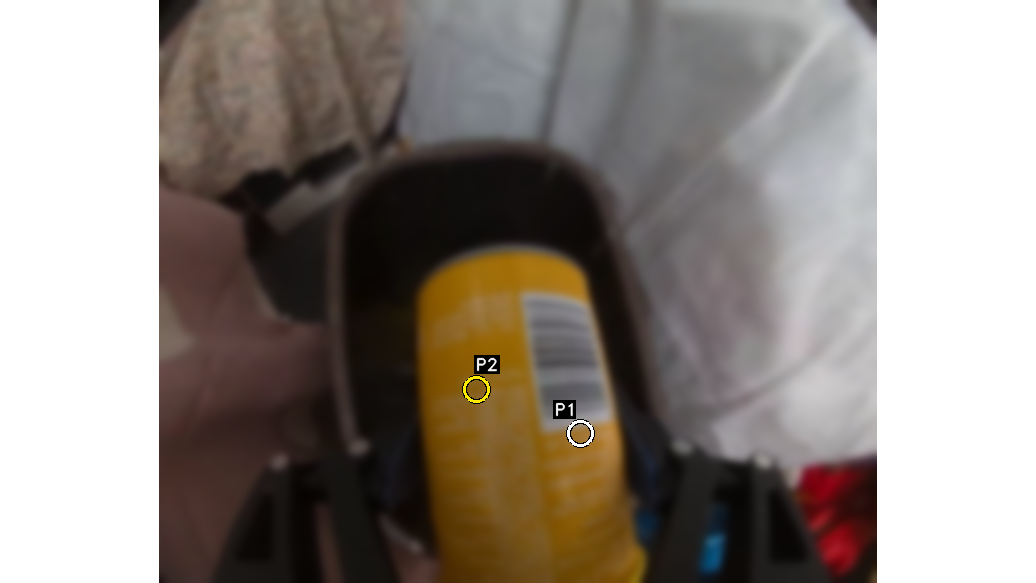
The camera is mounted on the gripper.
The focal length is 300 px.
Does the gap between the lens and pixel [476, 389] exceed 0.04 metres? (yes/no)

yes

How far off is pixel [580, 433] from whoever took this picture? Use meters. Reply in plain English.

Close to 0.069 metres.

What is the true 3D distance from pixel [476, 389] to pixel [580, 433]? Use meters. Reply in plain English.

Roughly 0.029 metres.

